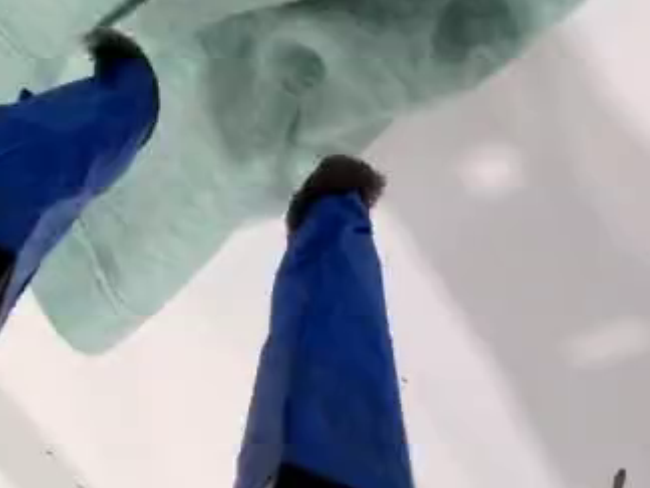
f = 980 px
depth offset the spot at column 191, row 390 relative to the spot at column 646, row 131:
87 millimetres
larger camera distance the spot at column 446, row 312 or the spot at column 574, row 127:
the spot at column 446, row 312
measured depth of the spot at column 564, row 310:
181 millimetres
